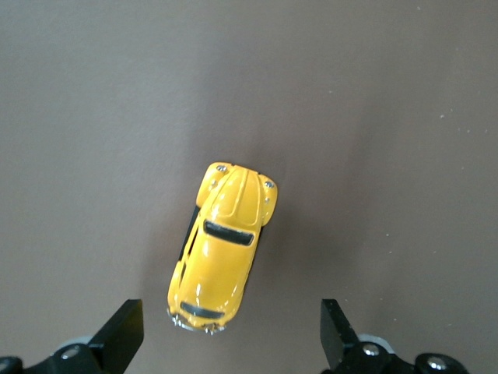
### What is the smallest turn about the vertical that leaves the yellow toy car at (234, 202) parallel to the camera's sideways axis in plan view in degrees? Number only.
69

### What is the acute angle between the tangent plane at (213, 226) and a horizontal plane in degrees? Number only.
34

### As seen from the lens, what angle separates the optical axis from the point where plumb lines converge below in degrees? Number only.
8

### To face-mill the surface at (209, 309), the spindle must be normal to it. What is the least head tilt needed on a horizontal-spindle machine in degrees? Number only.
75

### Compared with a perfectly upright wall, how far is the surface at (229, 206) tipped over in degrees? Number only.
81

